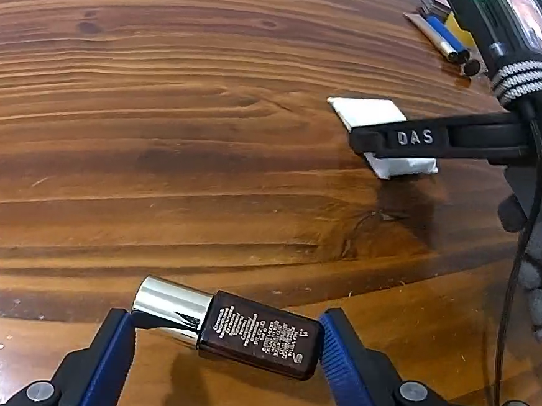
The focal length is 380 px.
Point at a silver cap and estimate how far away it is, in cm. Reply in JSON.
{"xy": [168, 306], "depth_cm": 11.4}
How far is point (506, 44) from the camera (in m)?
0.118
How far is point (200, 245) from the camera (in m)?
0.192
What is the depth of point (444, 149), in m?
0.149
